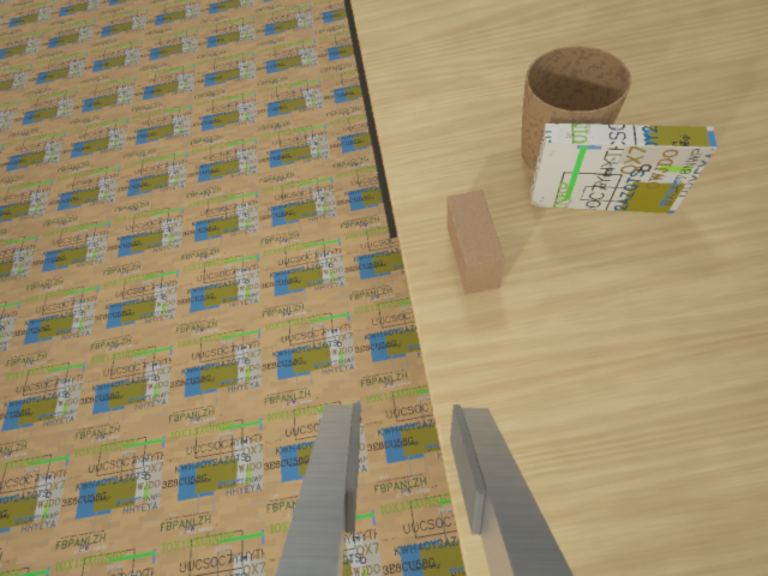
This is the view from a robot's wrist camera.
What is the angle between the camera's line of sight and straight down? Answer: 30 degrees.
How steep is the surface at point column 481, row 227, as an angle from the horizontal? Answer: 0 degrees.
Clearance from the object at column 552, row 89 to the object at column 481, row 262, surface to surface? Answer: 6.8 cm.
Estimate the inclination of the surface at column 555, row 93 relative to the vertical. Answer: 5 degrees.
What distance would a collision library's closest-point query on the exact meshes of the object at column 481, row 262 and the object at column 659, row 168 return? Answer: 4.5 cm.
